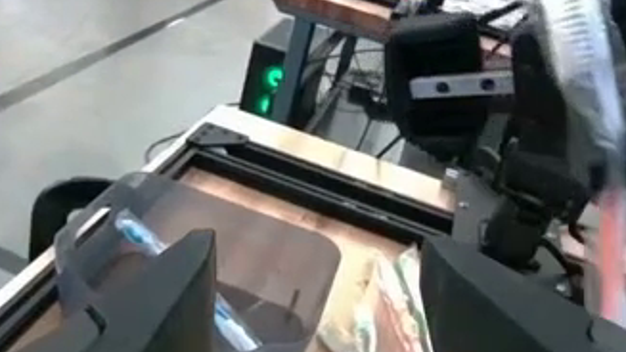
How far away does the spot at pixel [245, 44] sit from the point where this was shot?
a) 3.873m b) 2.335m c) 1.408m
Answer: a)
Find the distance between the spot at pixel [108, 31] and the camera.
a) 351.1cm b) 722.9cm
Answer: a)
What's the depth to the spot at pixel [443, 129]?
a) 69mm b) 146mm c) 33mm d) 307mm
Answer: d)
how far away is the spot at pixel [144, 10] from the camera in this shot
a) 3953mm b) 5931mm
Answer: a)
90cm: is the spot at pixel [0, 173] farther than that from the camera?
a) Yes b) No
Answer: a)
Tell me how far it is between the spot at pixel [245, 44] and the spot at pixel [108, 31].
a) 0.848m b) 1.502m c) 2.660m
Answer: a)
